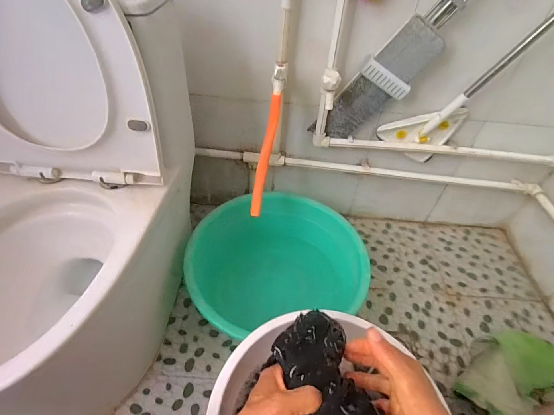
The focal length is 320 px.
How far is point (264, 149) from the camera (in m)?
0.800
